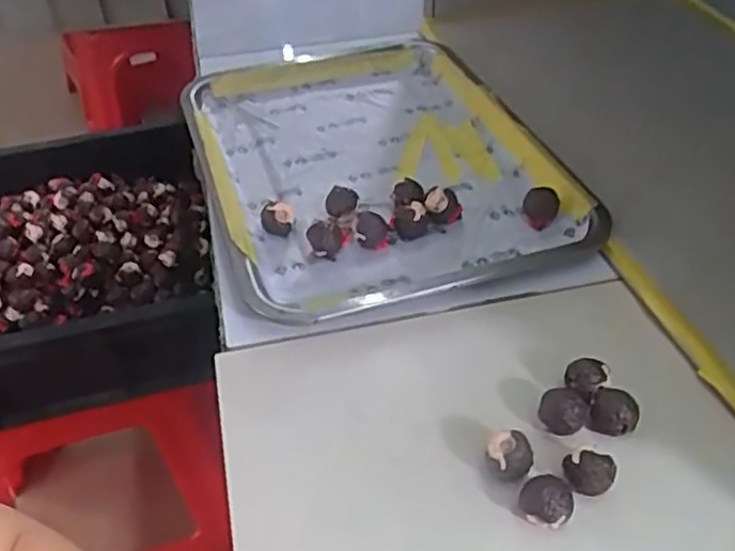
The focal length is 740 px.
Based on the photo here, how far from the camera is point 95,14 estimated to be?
1575mm

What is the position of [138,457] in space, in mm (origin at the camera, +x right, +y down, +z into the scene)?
(-389, 309, 1261)

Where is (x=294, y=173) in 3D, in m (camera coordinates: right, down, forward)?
(-0.060, -0.084, 0.611)

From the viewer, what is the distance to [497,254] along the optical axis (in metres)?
0.53

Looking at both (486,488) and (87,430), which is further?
(87,430)

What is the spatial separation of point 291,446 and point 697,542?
21.2 cm

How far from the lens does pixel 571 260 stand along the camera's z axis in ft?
1.67

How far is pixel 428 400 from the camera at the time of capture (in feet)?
1.42

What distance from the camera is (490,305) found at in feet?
1.62

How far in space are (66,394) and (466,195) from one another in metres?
0.49

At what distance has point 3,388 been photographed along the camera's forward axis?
77.1cm

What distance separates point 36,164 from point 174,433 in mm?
634

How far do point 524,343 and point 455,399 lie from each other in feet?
0.20

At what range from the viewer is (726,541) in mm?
361

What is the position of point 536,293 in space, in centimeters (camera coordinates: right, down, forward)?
(11.4, 1.2, 50.2)

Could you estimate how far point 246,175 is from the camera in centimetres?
60.8

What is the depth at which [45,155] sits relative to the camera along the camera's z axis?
1.23 m

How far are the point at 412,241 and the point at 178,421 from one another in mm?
431

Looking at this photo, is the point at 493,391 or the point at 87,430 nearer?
the point at 493,391

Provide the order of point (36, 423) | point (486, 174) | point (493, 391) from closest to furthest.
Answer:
point (493, 391) < point (486, 174) < point (36, 423)

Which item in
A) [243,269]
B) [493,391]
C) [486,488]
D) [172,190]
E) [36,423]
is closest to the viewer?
[486,488]

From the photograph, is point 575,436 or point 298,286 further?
point 298,286

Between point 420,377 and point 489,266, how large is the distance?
9.9 cm
